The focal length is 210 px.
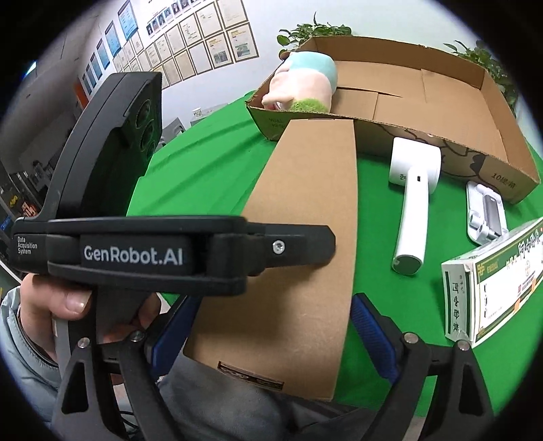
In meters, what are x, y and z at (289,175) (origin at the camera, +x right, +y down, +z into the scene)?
(0.013, -0.047, 0.167)

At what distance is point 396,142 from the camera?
0.593 ft

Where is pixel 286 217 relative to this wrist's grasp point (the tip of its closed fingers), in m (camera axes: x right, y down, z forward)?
(0.008, -0.047, 0.011)

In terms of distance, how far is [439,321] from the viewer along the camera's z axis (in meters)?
0.12

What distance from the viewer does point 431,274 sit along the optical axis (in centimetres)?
14.3

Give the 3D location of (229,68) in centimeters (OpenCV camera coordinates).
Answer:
(-34.7, -130.2, 124.6)

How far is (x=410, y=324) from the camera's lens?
0.12 meters

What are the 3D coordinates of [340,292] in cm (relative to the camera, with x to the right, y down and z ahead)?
(3.5, 3.1, 10.2)

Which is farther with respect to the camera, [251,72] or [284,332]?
[251,72]

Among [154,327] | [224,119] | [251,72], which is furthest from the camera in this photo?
[251,72]

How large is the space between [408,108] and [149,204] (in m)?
0.48

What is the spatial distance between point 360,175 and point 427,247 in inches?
4.73

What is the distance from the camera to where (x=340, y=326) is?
9.2cm

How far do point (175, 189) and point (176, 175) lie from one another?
42mm

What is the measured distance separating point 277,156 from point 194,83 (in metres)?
1.99

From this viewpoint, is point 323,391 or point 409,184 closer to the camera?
point 323,391

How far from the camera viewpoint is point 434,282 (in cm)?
13.8

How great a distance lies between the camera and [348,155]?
6.51 inches

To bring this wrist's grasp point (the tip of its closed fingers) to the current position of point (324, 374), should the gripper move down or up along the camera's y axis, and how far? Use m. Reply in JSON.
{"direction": "down", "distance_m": 0.032}

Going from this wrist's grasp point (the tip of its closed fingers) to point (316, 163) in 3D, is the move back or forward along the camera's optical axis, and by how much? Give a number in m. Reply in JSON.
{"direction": "forward", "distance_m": 0.040}

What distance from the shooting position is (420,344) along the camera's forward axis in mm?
61

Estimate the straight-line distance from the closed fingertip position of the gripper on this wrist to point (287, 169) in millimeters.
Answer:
100

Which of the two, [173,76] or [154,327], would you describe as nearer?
[154,327]

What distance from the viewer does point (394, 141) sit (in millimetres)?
183

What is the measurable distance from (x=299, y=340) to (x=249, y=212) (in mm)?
95

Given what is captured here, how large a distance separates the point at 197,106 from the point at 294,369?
221.0 centimetres

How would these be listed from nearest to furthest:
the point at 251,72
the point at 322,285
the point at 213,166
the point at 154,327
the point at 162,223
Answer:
the point at 162,223
the point at 154,327
the point at 322,285
the point at 213,166
the point at 251,72
